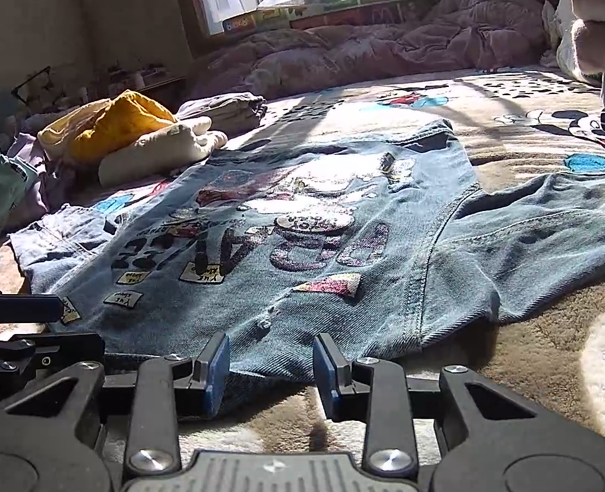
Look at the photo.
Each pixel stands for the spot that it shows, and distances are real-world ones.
Point (249,204) from point (117,276), distance? -> 13.1cm
Point (86,9) from point (347,3), distance? -> 163.4cm
Point (371,141) from point (491,256), distance? -> 29.3cm
Say the depth of point (569,403). -> 12.6cm
Which has the lower depth value, point (86,9) or point (347,3)? -> Point (347,3)
